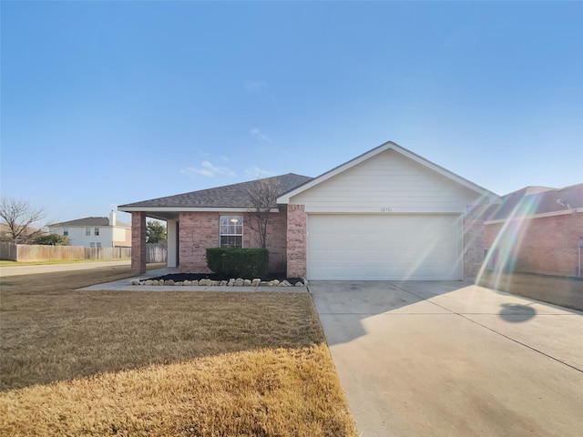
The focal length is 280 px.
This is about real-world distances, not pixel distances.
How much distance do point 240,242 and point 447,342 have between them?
9.61 metres

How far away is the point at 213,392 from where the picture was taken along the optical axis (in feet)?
9.25

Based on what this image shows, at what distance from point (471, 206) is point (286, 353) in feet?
32.3

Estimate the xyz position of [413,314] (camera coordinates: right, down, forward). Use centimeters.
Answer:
(266, 210, 601)

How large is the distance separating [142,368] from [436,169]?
10.4 metres

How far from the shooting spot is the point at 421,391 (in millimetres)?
3004

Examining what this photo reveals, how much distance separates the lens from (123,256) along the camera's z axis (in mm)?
36688

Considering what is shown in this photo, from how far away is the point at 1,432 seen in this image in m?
2.30

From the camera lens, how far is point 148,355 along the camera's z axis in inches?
148

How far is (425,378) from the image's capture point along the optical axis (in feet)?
10.7

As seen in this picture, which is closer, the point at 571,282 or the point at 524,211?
the point at 571,282

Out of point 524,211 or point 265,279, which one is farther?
point 524,211

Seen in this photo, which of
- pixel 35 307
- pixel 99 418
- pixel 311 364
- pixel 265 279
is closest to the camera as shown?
pixel 99 418

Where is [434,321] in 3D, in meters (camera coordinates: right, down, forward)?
(2.86, 2.06, 5.49)

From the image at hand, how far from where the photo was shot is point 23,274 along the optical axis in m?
14.7

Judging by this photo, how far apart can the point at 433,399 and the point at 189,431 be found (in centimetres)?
239

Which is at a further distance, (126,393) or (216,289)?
(216,289)

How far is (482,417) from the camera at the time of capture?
2.56 m

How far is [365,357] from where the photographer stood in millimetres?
3824

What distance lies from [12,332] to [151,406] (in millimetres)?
4215

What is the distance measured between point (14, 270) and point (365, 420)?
23.5m

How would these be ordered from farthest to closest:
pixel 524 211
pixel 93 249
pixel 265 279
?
pixel 93 249 > pixel 524 211 > pixel 265 279

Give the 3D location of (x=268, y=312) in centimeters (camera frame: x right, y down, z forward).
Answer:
(-50, 202, 591)
